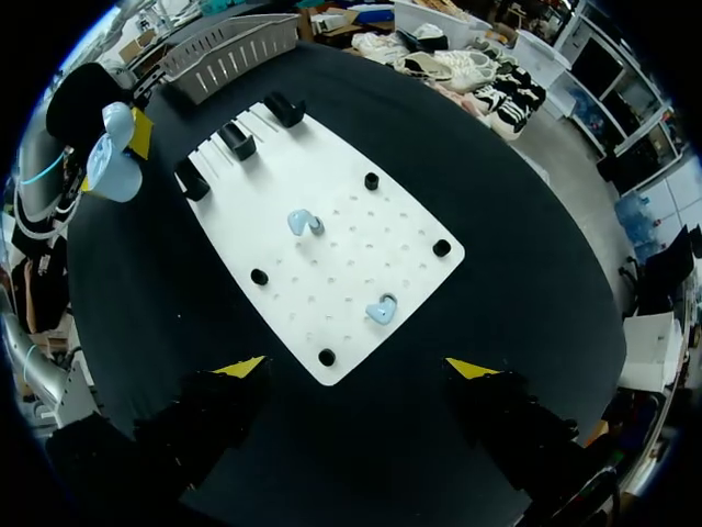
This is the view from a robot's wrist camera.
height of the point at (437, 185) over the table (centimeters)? 0.0
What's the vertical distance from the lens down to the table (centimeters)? 18.0
